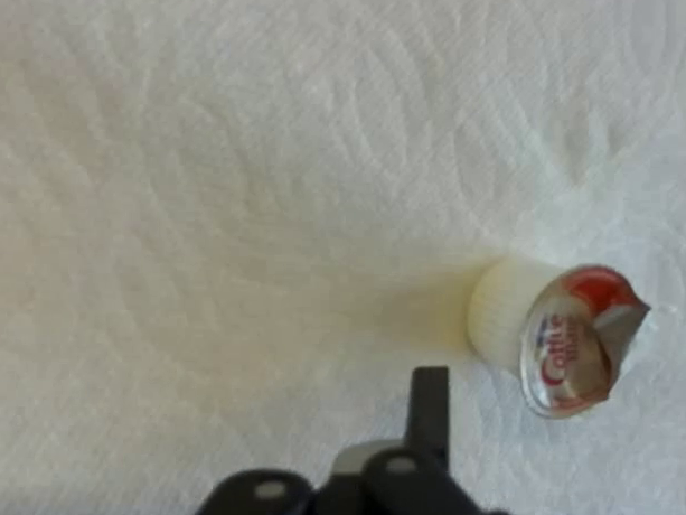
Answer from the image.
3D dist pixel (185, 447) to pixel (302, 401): 0.025 m
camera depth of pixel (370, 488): 0.117 m
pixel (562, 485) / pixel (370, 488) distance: 0.114 m
